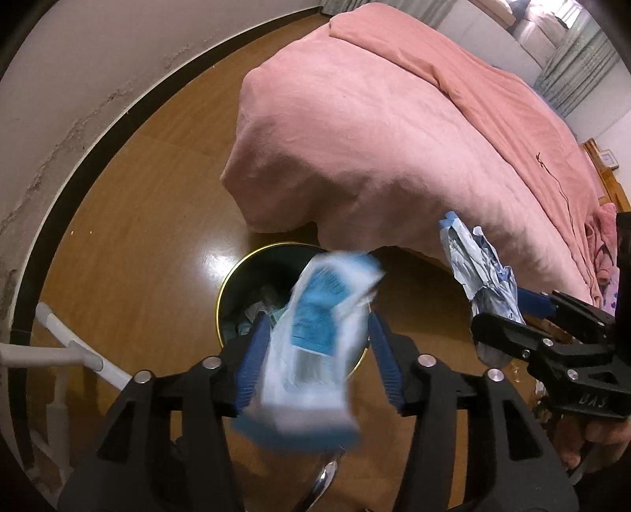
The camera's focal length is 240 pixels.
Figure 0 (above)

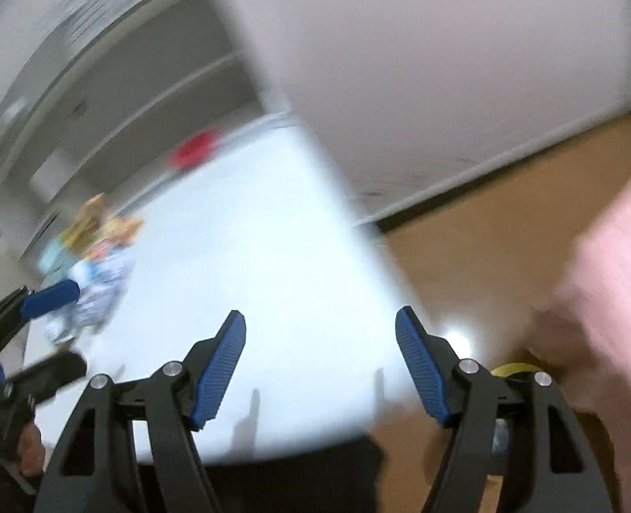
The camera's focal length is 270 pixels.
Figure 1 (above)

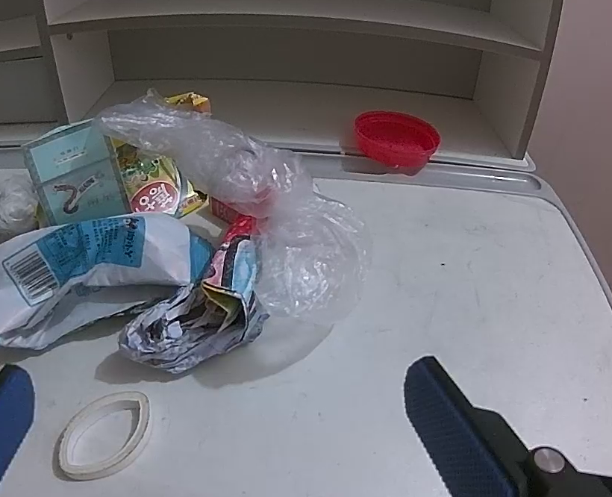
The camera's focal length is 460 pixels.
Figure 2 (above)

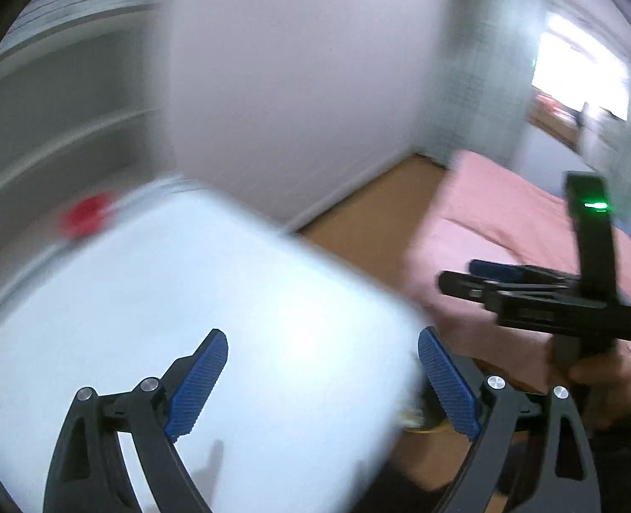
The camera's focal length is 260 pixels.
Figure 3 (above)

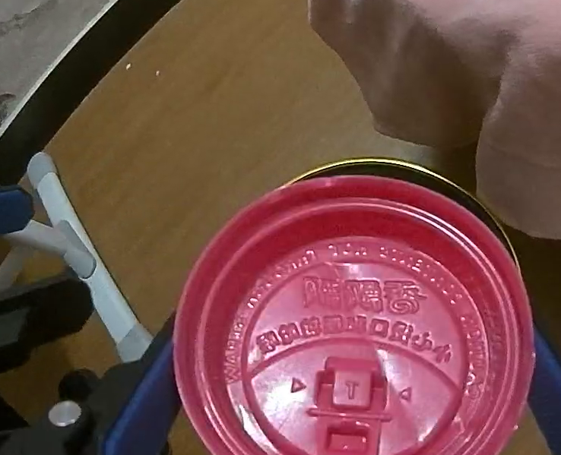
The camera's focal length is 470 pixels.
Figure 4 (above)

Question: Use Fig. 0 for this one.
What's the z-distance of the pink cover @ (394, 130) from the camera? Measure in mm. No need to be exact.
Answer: Roughly 268 mm

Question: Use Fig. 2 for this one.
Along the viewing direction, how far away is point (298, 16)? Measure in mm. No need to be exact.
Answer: Roughly 361 mm

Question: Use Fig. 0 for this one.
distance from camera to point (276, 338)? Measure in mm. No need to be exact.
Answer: Roughly 110 mm

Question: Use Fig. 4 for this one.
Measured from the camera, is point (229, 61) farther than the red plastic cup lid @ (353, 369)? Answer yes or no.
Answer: Yes

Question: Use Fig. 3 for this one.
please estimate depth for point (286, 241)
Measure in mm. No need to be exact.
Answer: Roughly 309 mm

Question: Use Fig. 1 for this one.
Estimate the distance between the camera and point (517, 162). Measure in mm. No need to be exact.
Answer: Roughly 920 mm

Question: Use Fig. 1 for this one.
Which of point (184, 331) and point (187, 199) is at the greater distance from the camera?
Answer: Point (187, 199)

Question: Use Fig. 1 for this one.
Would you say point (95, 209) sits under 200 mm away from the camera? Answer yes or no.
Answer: No

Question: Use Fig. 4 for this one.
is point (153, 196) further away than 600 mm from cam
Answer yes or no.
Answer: Yes

